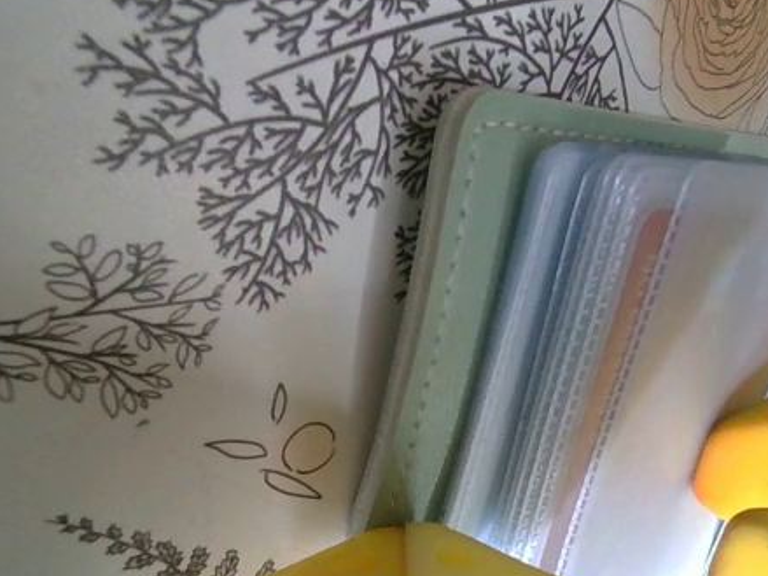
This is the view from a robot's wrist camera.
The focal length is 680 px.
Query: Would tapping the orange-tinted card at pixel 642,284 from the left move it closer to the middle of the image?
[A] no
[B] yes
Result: A
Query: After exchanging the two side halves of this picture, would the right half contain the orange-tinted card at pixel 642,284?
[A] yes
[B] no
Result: B
